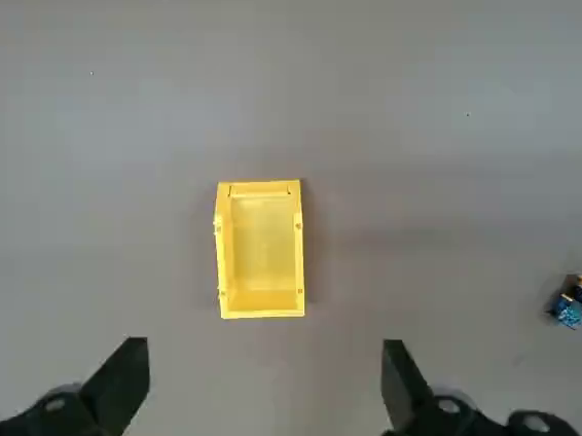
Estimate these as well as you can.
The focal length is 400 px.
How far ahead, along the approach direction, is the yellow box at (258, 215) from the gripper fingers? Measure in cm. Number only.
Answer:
43.4
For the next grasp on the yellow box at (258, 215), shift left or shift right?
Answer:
left
